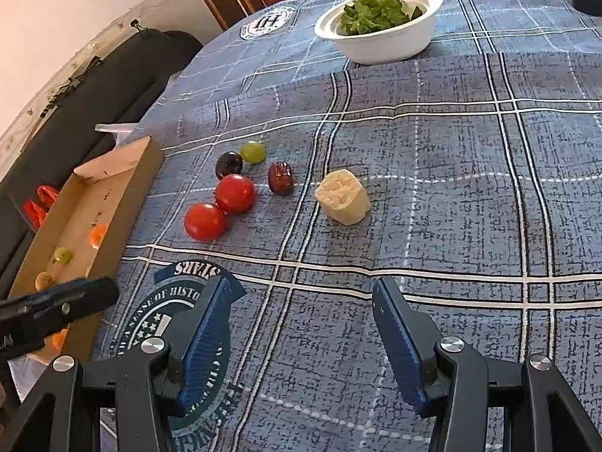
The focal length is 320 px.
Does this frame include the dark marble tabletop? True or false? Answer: false
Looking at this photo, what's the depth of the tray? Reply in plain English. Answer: The tray appears at a camera distance of 16.1 inches.
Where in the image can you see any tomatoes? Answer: [205, 221]
